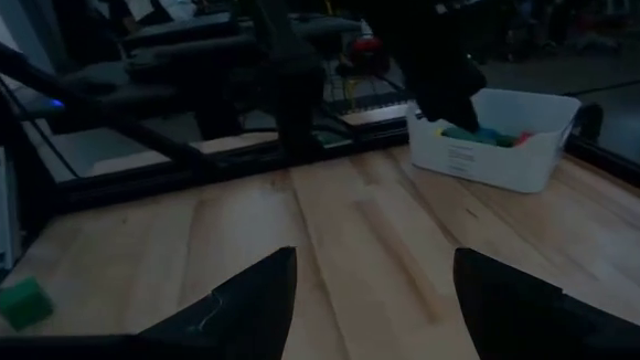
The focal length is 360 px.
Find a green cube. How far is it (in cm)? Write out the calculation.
Position in the image: (21, 302)
Edge pixels: (14, 285), (32, 324)
Size in the image = √((32 - 14)² + (324 - 285)²) = 43 px
Actual size ≈ 4.0 cm
Depth = focal length × actual size / size in the image = 360 × 4.0 / 43 = 33.5 cm
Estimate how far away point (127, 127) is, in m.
0.478
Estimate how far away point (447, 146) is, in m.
0.462
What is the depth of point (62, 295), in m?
0.361
